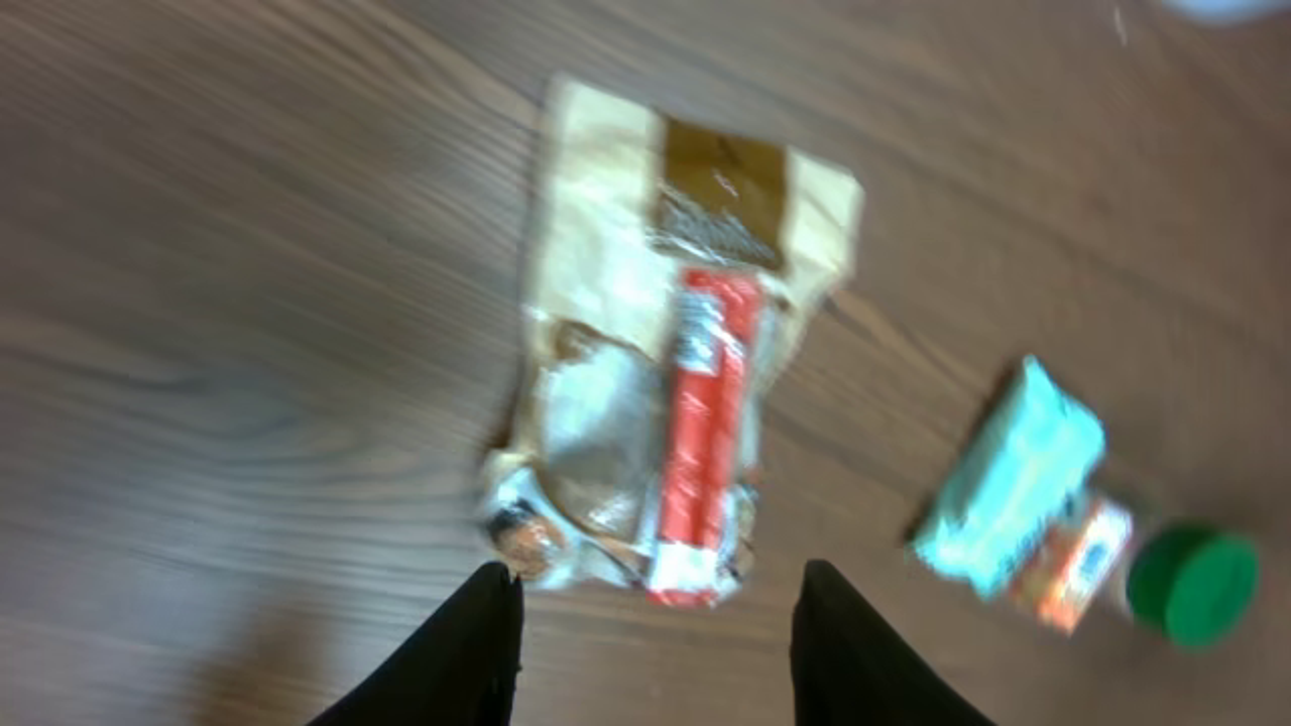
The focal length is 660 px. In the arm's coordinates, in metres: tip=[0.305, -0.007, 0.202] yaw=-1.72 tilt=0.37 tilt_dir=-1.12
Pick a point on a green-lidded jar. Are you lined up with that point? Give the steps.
Green-lidded jar: pixel (1195, 565)
Where the gripper would land: (498, 328)
Offset right in the image: about 0.348 m
Offset up in the image: about -0.130 m
Image right, in the arm's axes = (cos(yaw), sin(yaw)) = (cos(-1.72), sin(-1.72)) = (-0.149, -0.989)
Image up, in the arm's axes = (-sin(yaw), cos(yaw)) = (0.989, -0.149)
Move = offset right * image right + offset up * image up = 0.348 * (-0.149, -0.989) + (-0.130) * (0.989, -0.149) = (-0.180, -0.325) m
New position = tip + move = (0.305, -0.007) + (-0.180, -0.325) = (0.125, -0.332) m
Length of the move = sqrt((-0.180)^2 + (-0.325)^2) = 0.372 m
Lined up (within 0.02 m)? 0.372 >= 0.02, so no
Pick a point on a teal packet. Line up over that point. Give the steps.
Teal packet: pixel (1033, 454)
Where the gripper would land: (498, 328)
Offset right in the image: about 0.290 m
Offset up in the image: about -0.082 m
Image right, in the arm's axes = (cos(yaw), sin(yaw)) = (cos(-1.72), sin(-1.72)) = (-0.149, -0.989)
Image up, in the arm's axes = (-sin(yaw), cos(yaw)) = (0.989, -0.149)
Move = offset right * image right + offset up * image up = 0.290 * (-0.149, -0.989) + (-0.082) * (0.989, -0.149) = (-0.124, -0.275) m
New position = tip + move = (0.305, -0.007) + (-0.124, -0.275) = (0.181, -0.282) m
Length of the move = sqrt((-0.124)^2 + (-0.275)^2) = 0.302 m
Lined up before the move (within 0.02 m)? 0.302 >= 0.02, so no
